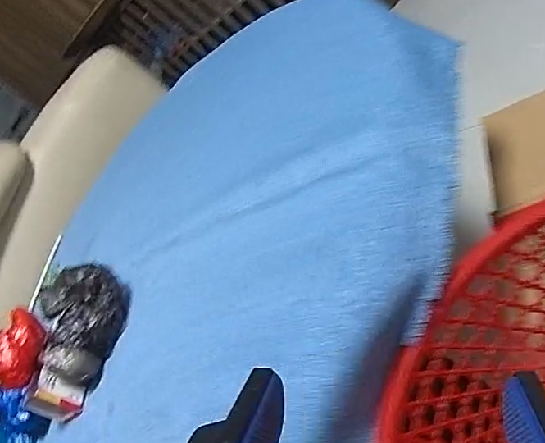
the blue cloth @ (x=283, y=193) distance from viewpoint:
35 cm
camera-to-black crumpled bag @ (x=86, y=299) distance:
45 cm
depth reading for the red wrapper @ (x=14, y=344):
41 cm
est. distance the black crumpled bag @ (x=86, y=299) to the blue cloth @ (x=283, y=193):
23 cm
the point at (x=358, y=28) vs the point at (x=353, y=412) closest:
the point at (x=353, y=412)
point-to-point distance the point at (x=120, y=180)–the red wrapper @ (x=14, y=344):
41 cm
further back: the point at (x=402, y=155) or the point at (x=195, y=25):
the point at (x=195, y=25)
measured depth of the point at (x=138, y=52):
267 cm
